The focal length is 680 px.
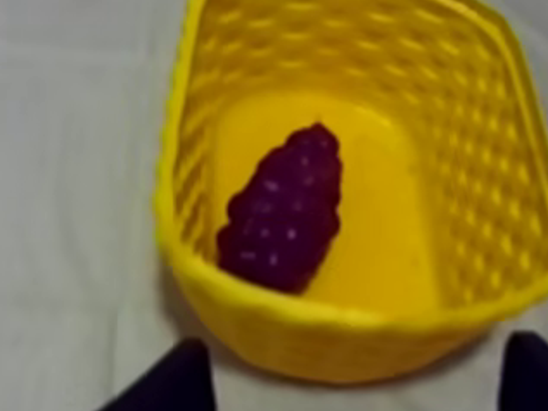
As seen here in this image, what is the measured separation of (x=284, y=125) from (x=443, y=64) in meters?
0.104

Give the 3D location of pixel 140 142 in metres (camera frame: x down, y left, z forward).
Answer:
(-0.038, 0.081, 0.401)

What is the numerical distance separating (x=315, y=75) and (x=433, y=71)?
2.89 inches

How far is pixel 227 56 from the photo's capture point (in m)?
0.379

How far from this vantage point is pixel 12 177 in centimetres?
37.8

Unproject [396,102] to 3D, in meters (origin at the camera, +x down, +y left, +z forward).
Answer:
(-0.065, -0.077, 0.418)

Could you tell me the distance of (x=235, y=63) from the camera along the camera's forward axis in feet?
1.282

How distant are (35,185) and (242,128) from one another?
0.428ft

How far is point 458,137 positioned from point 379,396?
0.158 metres

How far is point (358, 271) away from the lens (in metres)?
0.372

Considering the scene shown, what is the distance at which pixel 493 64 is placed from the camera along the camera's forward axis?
14.16 inches

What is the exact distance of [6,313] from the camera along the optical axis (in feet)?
1.077

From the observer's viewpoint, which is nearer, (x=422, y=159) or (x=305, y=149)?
(x=305, y=149)

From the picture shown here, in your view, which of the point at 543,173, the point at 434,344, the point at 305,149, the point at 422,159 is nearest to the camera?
the point at 434,344

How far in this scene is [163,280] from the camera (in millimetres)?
354

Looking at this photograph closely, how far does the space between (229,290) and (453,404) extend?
0.165 metres

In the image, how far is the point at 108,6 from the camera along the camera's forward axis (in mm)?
467

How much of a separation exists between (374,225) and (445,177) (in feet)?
0.168

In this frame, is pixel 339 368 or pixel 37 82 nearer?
pixel 339 368

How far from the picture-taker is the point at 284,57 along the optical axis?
0.403 m

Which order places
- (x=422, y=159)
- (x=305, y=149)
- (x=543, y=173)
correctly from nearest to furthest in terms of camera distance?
1. (x=543, y=173)
2. (x=305, y=149)
3. (x=422, y=159)

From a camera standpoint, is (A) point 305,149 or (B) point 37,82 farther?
(B) point 37,82

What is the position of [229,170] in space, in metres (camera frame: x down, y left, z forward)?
(-0.021, 0.026, 0.392)
